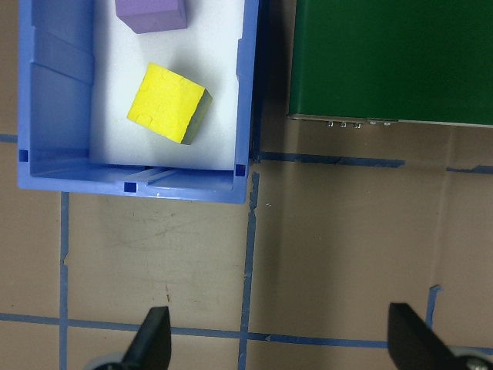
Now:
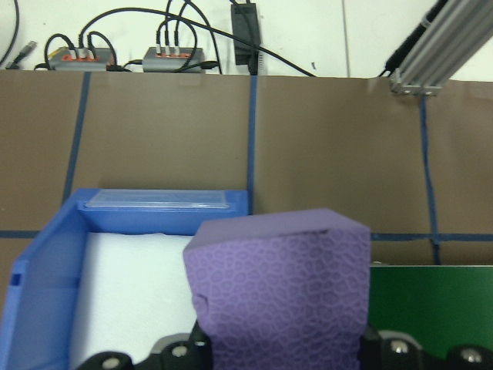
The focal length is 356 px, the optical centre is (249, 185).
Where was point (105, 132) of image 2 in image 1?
out of view
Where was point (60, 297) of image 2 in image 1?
out of view
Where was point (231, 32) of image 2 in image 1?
out of view
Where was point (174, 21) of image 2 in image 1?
out of view
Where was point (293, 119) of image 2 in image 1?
out of view
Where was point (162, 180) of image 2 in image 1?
out of view
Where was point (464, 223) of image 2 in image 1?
out of view
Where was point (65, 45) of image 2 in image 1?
out of view
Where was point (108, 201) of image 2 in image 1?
out of view
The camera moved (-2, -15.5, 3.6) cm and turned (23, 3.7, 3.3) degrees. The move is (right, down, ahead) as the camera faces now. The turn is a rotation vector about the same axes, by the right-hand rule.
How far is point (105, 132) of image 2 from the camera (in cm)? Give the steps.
In image 1: out of view, so can't triangulate
Depth by eye ≈ 49.1 cm
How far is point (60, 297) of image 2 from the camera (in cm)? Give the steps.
In image 1: out of view, so can't triangulate
Depth by eye ≈ 36.4 cm
